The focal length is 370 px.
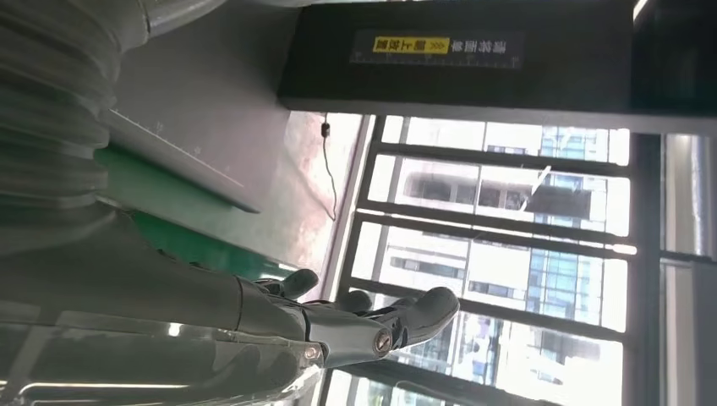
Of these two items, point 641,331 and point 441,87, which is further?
point 641,331

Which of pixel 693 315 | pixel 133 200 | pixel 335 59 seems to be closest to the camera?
pixel 133 200

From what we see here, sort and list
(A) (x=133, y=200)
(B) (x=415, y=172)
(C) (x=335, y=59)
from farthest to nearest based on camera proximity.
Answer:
(B) (x=415, y=172), (C) (x=335, y=59), (A) (x=133, y=200)

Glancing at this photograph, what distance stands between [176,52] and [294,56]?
0.634ft

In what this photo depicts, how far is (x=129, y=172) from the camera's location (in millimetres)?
310

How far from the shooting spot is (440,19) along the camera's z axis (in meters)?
0.433

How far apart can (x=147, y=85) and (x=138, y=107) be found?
0.021 m

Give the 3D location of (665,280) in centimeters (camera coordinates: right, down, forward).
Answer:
(191.8, 45.0, 224.0)

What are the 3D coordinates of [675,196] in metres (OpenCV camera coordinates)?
(2.108, -0.075, 2.384)

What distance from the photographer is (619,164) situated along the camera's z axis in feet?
8.754

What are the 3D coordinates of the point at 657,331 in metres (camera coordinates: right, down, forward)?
(1.777, 0.729, 2.134)

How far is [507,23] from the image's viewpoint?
0.409m

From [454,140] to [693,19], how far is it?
2.839 m

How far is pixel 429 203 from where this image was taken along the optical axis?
3.028 meters

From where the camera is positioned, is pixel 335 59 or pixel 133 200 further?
pixel 335 59

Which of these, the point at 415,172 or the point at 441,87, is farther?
the point at 415,172

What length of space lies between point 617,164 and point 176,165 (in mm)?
3156

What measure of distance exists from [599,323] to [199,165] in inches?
106.98

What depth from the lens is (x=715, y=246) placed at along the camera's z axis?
213.6 cm

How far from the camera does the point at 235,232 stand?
0.478m

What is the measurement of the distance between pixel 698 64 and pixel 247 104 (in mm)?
461

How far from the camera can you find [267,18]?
42.6 centimetres

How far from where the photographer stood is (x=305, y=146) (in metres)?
0.640
